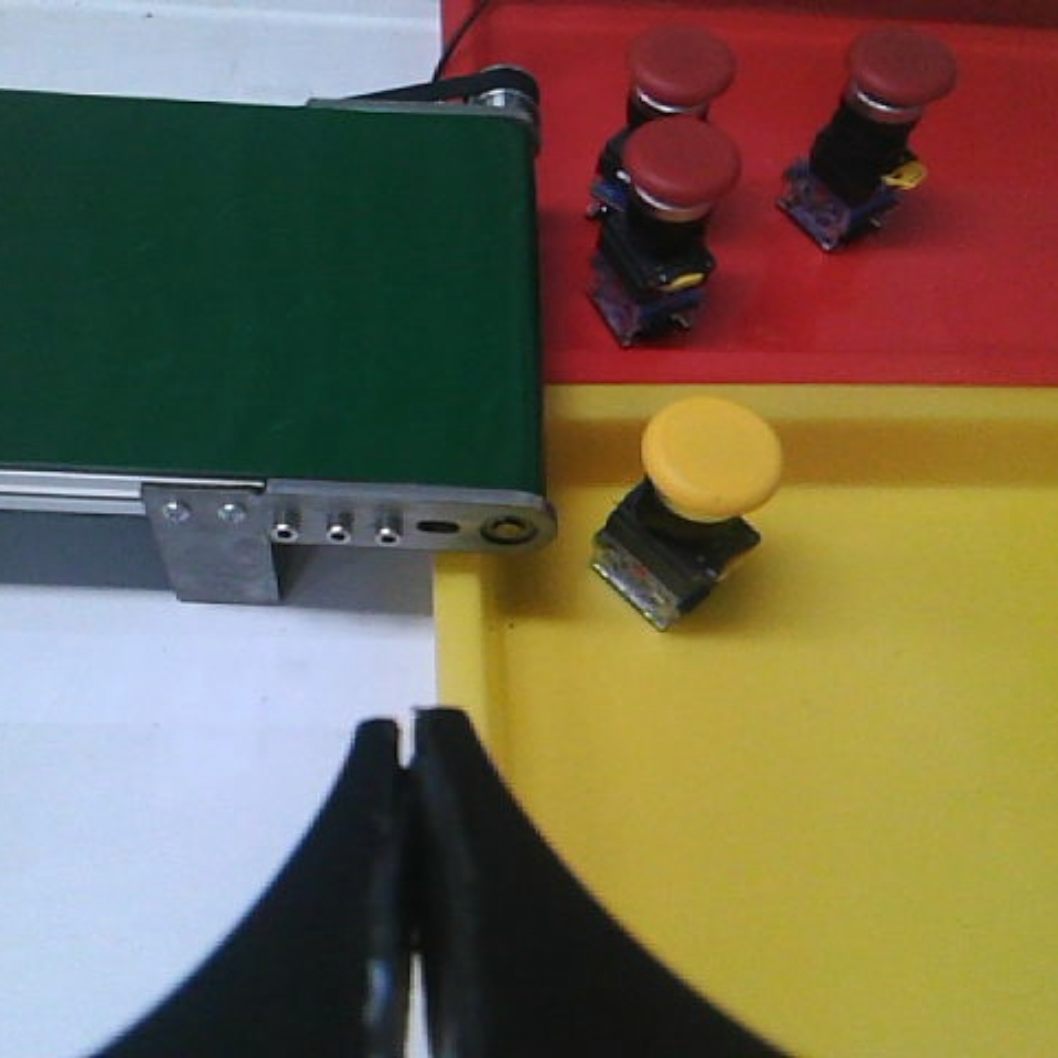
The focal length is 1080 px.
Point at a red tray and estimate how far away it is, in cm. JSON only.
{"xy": [986, 287], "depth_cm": 43.0}
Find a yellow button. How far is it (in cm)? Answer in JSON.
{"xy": [710, 457], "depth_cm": 29.4}
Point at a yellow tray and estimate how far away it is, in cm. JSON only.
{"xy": [834, 792], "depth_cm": 32.4}
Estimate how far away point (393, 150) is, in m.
0.359
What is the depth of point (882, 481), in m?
0.376
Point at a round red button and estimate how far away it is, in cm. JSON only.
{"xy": [682, 65], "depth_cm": 37.8}
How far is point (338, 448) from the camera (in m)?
0.300
